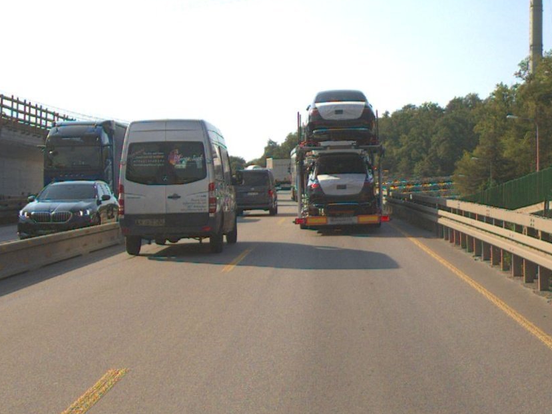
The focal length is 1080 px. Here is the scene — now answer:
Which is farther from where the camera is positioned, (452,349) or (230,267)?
(230,267)

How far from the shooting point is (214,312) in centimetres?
1231

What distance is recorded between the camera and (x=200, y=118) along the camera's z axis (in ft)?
70.0

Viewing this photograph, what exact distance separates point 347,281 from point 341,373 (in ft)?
23.9

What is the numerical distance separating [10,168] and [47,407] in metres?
53.9

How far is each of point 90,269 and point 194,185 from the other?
119 inches

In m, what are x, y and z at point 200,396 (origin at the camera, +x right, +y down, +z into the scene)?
(-0.52, 1.26, 7.62)

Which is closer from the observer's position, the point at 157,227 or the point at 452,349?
the point at 452,349

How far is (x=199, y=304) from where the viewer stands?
43.2 ft

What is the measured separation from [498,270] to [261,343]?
778 centimetres

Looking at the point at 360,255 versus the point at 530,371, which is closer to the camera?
the point at 530,371

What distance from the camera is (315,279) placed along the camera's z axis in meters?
16.1

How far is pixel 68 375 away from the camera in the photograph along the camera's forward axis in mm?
8560

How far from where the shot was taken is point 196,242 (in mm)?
21892

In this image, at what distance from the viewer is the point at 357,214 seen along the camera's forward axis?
29.6m

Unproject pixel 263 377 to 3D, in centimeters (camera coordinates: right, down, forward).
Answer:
(-10, 124, 828)

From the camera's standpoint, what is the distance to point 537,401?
7.29 m

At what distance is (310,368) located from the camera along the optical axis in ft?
28.4

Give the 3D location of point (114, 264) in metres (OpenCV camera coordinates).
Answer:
(-2.94, 1.00, 19.96)

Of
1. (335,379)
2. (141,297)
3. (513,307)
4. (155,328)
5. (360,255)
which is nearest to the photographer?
(335,379)

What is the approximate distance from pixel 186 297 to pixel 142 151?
24.0ft

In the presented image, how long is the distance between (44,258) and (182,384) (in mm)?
11753

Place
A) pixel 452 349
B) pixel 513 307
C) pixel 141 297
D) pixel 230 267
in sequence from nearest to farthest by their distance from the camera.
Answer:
pixel 452 349, pixel 513 307, pixel 141 297, pixel 230 267
